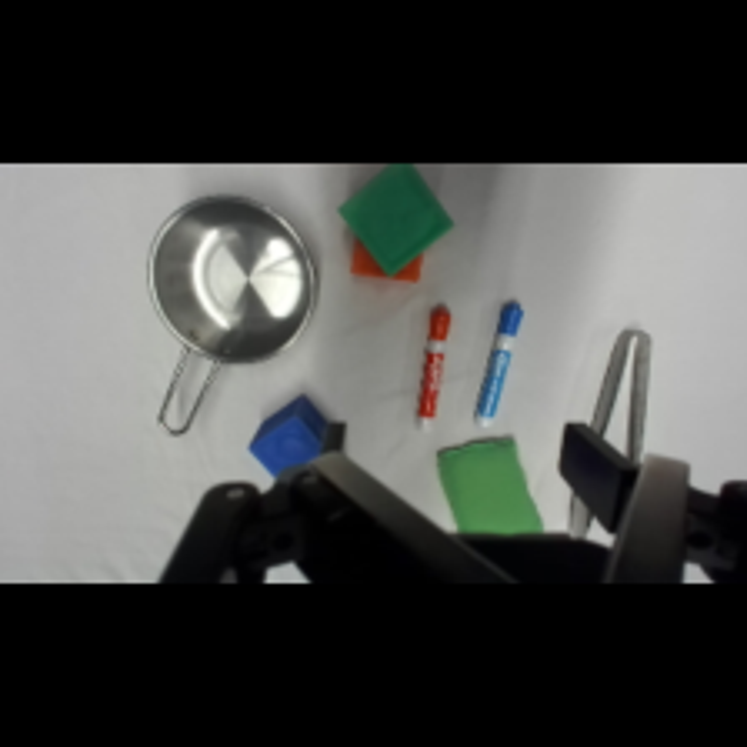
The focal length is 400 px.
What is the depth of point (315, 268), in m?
0.374
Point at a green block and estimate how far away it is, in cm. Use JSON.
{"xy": [395, 215], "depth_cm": 32.0}
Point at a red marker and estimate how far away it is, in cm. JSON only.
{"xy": [438, 321], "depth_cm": 37.9}
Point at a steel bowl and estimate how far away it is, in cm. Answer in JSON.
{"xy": [228, 278], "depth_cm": 36.8}
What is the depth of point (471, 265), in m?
0.380
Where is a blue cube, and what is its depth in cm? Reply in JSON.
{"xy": [295, 438], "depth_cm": 37.0}
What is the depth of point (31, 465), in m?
0.418
